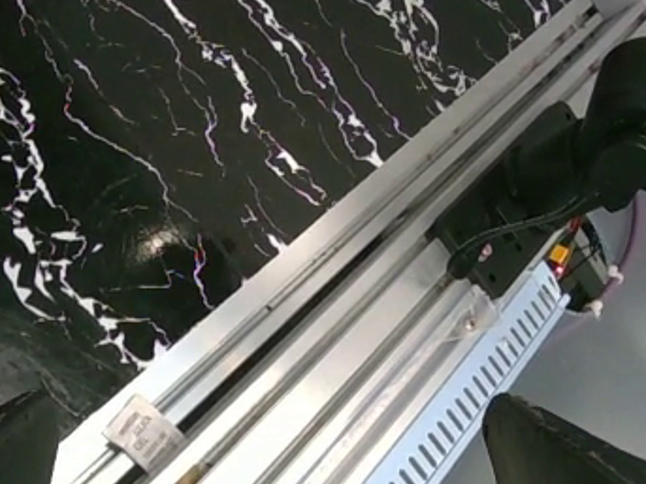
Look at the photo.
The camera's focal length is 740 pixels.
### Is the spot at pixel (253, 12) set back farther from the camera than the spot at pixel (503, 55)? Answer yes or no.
No

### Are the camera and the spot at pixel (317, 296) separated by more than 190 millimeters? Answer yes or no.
Yes

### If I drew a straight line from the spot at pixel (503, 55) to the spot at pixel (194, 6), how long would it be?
Approximately 271 millimeters

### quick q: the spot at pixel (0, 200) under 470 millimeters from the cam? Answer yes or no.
Yes

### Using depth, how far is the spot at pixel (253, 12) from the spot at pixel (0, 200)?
Approximately 212 millimeters

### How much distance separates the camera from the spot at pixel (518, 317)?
Approximately 527 millimeters

